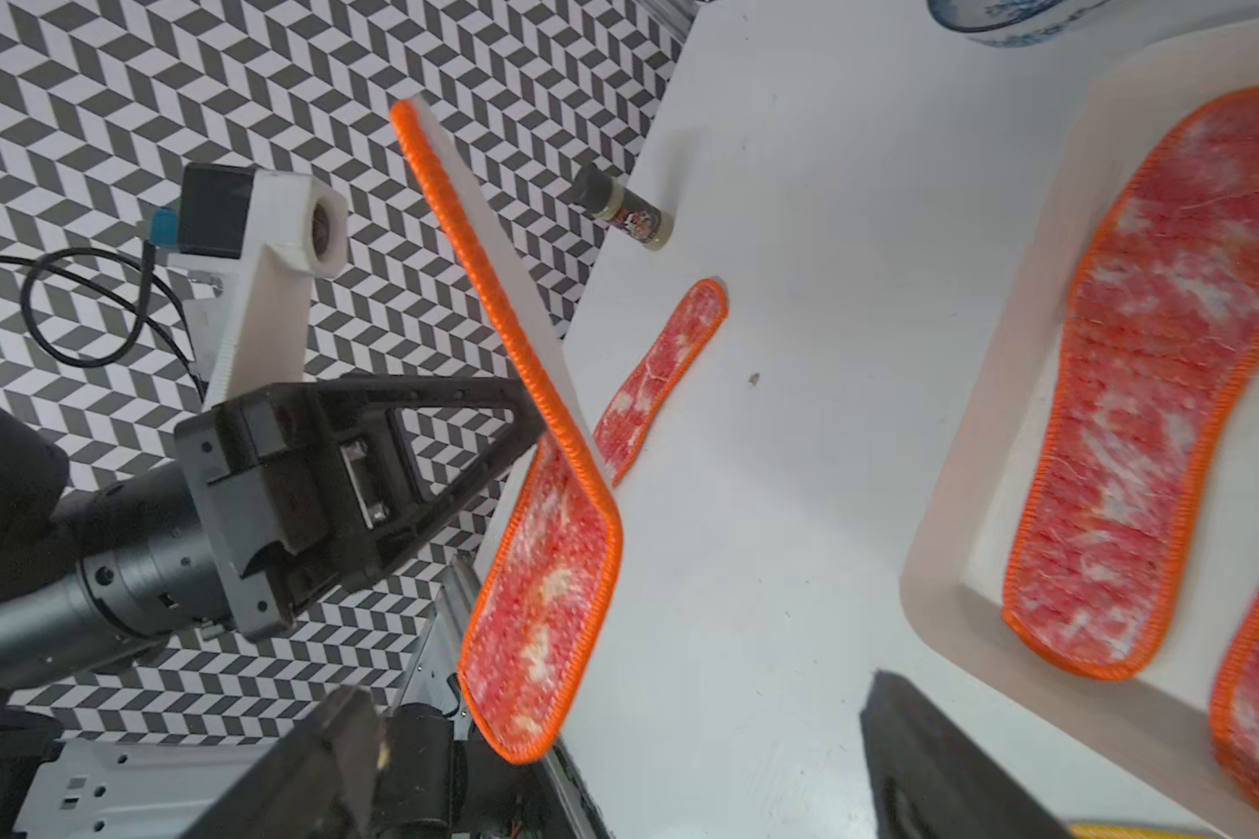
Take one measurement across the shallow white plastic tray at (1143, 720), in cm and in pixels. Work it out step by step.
Actual span ~ 28.0 cm
Edge pixels: (1116, 762), (1149, 48)
Span in pixels = sqrt((1149 - 1116)**2 + (762 - 48)**2) = 715 px
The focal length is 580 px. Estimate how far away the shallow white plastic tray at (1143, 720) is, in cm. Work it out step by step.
Distance = focal length * actual span / span in pixels = 580 * 28.0 / 715 = 22.7 cm
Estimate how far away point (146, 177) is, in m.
0.523
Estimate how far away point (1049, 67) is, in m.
0.327
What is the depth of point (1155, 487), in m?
0.227
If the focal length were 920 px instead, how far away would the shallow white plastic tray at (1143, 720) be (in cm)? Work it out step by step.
Distance = focal length * actual span / span in pixels = 920 * 28.0 / 715 = 36.0 cm
